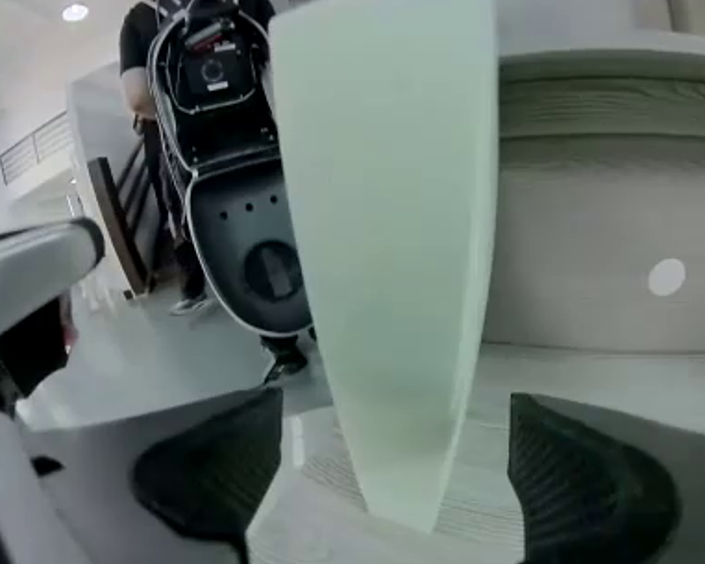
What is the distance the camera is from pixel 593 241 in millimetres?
241

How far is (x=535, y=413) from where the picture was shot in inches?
2.58

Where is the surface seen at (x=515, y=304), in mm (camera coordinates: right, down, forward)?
(212, 32, 328)

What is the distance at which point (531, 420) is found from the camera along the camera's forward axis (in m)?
0.066

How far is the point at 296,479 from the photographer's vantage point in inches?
10.55

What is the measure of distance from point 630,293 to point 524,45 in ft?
1.015

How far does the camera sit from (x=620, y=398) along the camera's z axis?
223mm

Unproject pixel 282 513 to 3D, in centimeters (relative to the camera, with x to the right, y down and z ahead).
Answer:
(-7.6, 22.9, 23.7)

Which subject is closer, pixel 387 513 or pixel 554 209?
pixel 387 513

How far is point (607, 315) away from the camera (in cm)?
26.6

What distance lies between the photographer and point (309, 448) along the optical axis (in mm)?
300

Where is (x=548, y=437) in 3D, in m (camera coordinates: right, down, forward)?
(0.050, 0.042, 0.058)

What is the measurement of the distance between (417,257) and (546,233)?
0.937 feet

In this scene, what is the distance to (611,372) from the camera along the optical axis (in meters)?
0.256

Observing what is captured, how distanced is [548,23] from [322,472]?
1.365ft

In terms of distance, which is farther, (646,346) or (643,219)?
(646,346)

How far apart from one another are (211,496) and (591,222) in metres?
0.360

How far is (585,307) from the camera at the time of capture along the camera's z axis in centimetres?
27.9

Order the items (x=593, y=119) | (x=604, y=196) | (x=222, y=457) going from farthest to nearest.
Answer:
1. (x=604, y=196)
2. (x=593, y=119)
3. (x=222, y=457)

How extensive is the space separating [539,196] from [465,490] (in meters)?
0.307

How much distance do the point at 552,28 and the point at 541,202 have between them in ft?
0.628

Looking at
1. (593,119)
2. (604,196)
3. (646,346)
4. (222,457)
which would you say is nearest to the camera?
(222,457)

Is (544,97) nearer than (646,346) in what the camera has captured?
Yes
